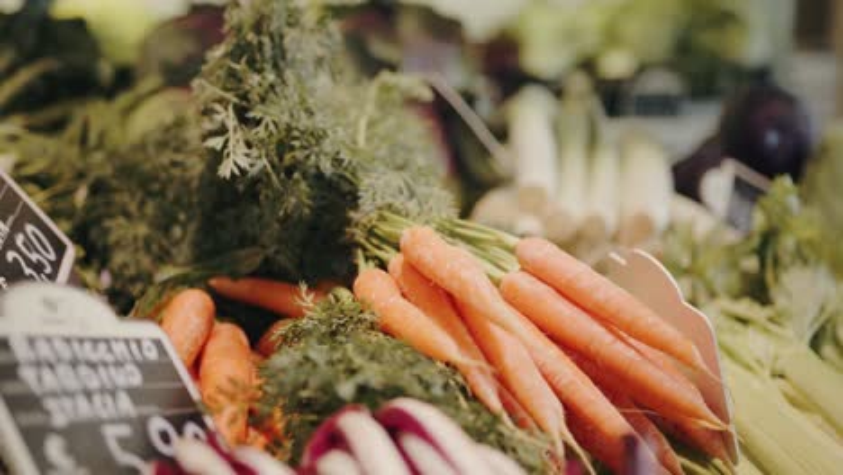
(1) I'd like to know which is nearer the camera: the orange carrot located at x=519, y=326 or point x=235, y=281.
[A] point x=235, y=281 [B] the orange carrot located at x=519, y=326
Solution: [B] the orange carrot located at x=519, y=326
(2) Which has the larger depth value, point x=573, y=324 or point x=128, y=277?
[A] point x=128, y=277 [B] point x=573, y=324
Solution: [A] point x=128, y=277
(3) Please tell me the depth of the carrot located at x=604, y=348 as seen from the camera.
[A] 37.6 cm [B] 85.0 cm [C] 56.5 cm
Solution: [B] 85.0 cm
(4) Give the depth of point x=317, y=159 relative to the camera.
[A] 93.4 cm [B] 44.8 cm
Solution: [A] 93.4 cm
(5) If I'm looking through this camera, how far away is the plastic sign holder located at x=683, y=321?
[A] 85.0 cm [B] 126.9 cm [C] 283.0 cm [D] 189.5 cm
Solution: [A] 85.0 cm
(6) what's the real distance the orange carrot located at x=519, y=326 to the plastic sign holder located at x=683, y=321
[A] 10.2 cm [B] 1.2 cm [C] 2.5 cm [D] 5.0 cm
Solution: [A] 10.2 cm
